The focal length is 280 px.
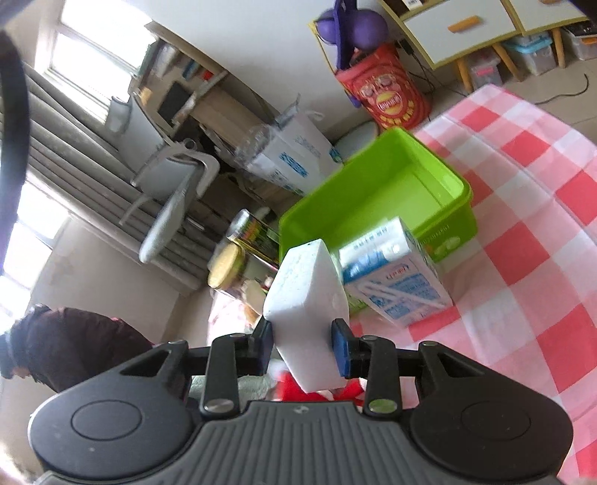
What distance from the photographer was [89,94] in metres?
1.328

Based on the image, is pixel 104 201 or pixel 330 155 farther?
pixel 104 201

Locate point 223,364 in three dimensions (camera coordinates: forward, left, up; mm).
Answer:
(76, 23, -31)

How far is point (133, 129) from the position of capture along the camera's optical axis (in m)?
1.142

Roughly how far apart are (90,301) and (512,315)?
1.904 metres

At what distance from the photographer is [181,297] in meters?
1.787

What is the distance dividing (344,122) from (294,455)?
145.8cm

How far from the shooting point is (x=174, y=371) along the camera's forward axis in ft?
0.229

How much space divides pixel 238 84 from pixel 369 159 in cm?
122.4

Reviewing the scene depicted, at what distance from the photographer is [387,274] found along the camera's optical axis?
209 millimetres

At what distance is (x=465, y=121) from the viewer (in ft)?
1.135

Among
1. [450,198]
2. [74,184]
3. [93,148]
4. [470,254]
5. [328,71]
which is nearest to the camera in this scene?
[470,254]

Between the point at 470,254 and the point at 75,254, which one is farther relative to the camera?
the point at 75,254

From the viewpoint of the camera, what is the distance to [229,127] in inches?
48.85

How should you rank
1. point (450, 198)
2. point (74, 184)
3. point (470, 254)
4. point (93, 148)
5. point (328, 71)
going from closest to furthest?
1. point (470, 254)
2. point (450, 198)
3. point (328, 71)
4. point (74, 184)
5. point (93, 148)

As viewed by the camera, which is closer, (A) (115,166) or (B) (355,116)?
(B) (355,116)

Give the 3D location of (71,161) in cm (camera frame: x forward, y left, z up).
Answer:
(121.3, 143.0, 60.7)

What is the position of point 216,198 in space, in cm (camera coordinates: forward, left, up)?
(180.2, 56.7, 40.7)

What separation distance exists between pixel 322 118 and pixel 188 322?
1.398m

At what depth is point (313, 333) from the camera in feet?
0.405

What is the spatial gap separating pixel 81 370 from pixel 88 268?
876mm

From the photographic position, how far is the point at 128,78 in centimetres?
130.7

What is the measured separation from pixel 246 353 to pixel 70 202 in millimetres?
1756
